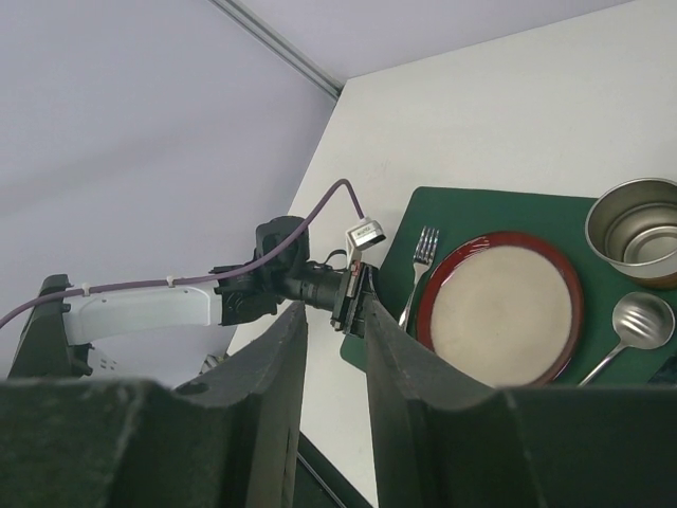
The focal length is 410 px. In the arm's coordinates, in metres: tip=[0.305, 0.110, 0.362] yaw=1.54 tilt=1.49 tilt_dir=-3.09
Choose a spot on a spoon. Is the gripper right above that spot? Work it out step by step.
Spoon: at (642, 318)
Where the gripper would land: (627, 429)
Offset right in the image: about 0.047 m
Offset up in the image: about 0.081 m
Image right, in the arm's axes = (cos(yaw), sin(yaw)) = (cos(1.54), sin(1.54)) = (0.031, 1.000)
Image up, in the arm's axes = (-sin(yaw), cos(yaw)) = (-1.000, 0.031)
Move = offset right * image right + offset up * image up = 0.047 * (0.031, 1.000) + 0.081 * (-1.000, 0.031) = (-0.080, 0.050) m
Target = tip + move = (0.305, 0.110) + (-0.080, 0.050) = (0.225, 0.160) m
Distance to move = sqrt((-0.080)^2 + 0.050^2) = 0.094 m
Lined up (within 0.02 m)? 0.094 >= 0.02, so no
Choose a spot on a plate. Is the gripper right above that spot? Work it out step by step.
Plate: at (501, 306)
Where the gripper would land: (627, 429)
Offset right in the image: about -0.078 m
Offset up in the image: about 0.142 m
Image right, in the arm's axes = (cos(yaw), sin(yaw)) = (cos(1.54), sin(1.54)) = (0.031, 1.000)
Image up, in the arm's axes = (-sin(yaw), cos(yaw)) = (-1.000, 0.031)
Move = offset right * image right + offset up * image up = -0.078 * (0.031, 1.000) + 0.142 * (-1.000, 0.031) = (-0.144, -0.074) m
Target = tip + move = (0.305, 0.110) + (-0.144, -0.074) = (0.161, 0.036) m
Distance to move = sqrt((-0.144)^2 + (-0.074)^2) = 0.162 m
Lined up (within 0.02 m)? 0.162 >= 0.02, so no
